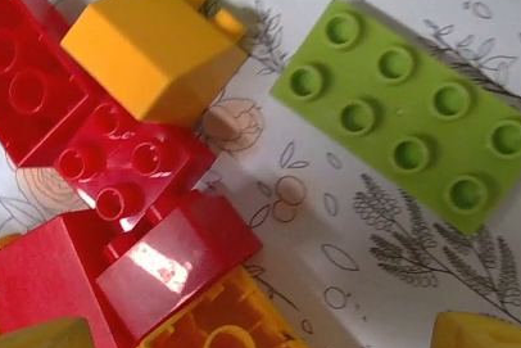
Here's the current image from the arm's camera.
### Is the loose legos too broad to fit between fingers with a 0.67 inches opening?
yep

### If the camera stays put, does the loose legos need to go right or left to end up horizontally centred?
right

